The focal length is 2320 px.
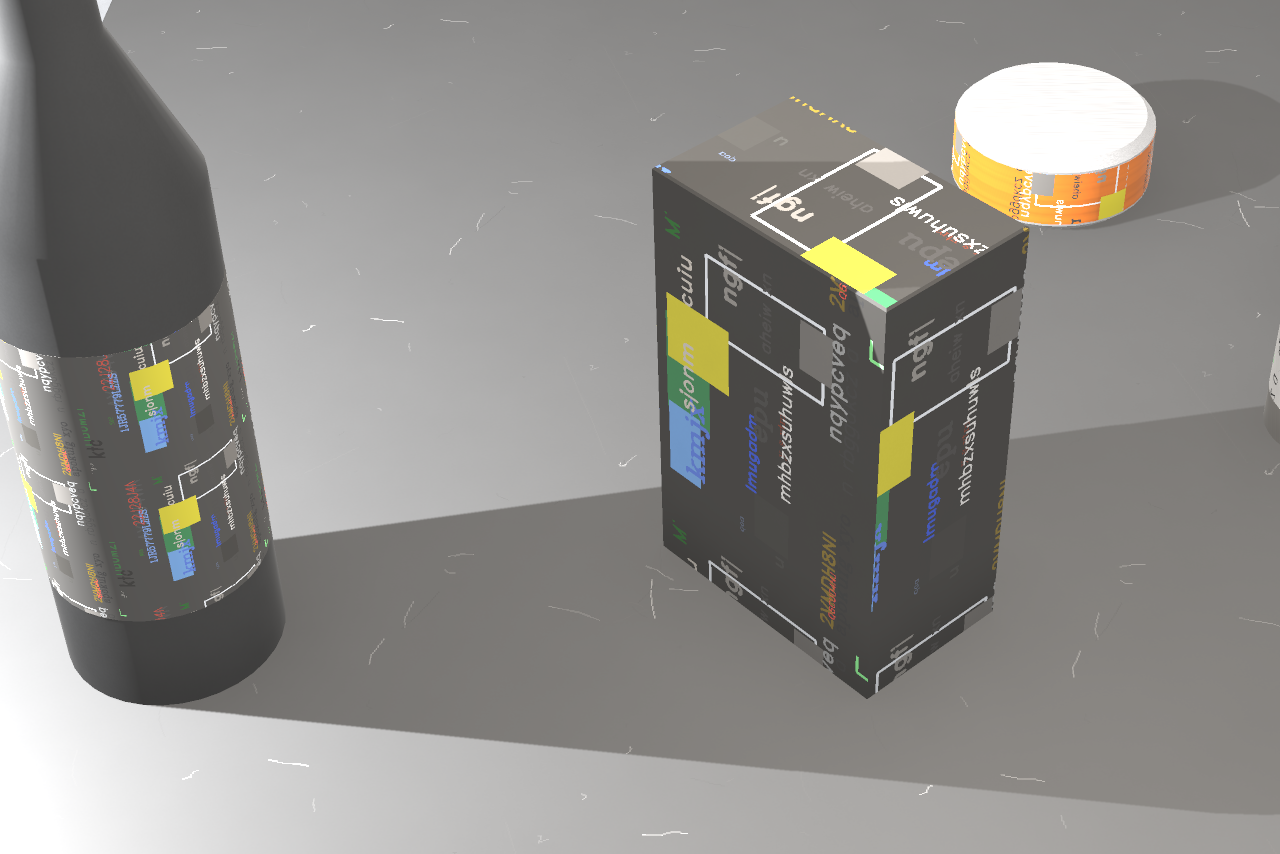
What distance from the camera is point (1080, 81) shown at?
100.6 cm

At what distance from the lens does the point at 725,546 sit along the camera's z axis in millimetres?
804

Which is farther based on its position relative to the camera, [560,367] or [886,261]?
[560,367]

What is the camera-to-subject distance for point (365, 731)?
77.3 centimetres

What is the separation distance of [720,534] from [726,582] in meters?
0.02

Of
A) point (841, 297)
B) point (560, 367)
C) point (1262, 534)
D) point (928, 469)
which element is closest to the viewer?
point (841, 297)

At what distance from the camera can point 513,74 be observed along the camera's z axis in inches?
42.93

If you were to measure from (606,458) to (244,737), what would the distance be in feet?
0.60

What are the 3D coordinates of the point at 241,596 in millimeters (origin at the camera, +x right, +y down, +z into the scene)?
(-133, 57, 774)

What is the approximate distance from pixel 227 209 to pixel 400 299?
10.6 cm

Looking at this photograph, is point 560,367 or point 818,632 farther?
point 560,367

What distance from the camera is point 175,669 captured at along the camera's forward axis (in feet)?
2.54

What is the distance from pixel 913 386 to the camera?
0.70 meters

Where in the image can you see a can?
[1053, 144]

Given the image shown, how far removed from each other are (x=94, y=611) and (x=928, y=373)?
0.929ft

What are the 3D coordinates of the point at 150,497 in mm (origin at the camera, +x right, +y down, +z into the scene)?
(-153, 22, 727)

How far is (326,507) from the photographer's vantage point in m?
0.86

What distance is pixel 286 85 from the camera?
3.572 feet
